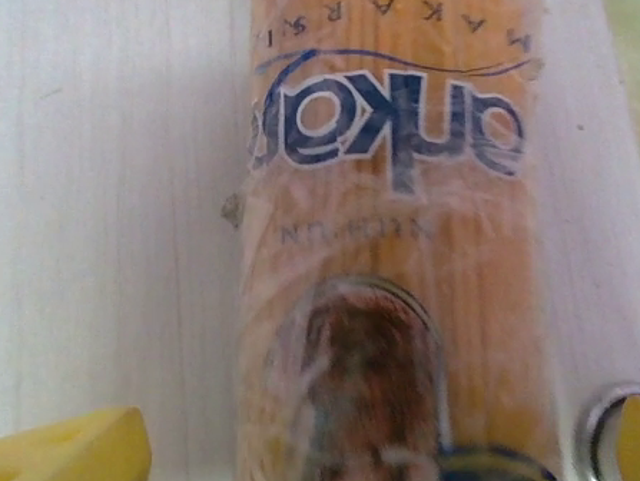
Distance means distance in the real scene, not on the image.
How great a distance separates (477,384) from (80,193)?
0.302 ft

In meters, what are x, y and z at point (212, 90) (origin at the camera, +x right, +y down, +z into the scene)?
(-0.025, -0.035, 0.133)

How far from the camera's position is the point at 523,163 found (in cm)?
10.5

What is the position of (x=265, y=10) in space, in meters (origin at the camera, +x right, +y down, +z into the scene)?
(-0.011, -0.046, 0.111)

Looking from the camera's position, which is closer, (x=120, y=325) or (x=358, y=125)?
(x=358, y=125)

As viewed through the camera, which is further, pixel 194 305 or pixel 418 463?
pixel 194 305

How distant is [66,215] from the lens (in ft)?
0.411

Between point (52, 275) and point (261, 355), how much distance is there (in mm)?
56

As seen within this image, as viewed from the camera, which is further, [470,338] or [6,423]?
[6,423]

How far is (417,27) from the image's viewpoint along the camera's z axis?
102 millimetres

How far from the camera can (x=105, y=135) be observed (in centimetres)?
12.9

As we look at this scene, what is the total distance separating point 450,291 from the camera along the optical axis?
0.094 m

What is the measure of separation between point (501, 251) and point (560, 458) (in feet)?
0.126

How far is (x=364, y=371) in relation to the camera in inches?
3.52

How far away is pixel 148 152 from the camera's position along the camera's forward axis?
130 millimetres

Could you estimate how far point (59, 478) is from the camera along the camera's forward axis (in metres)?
0.074

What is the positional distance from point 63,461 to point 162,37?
9.7 cm
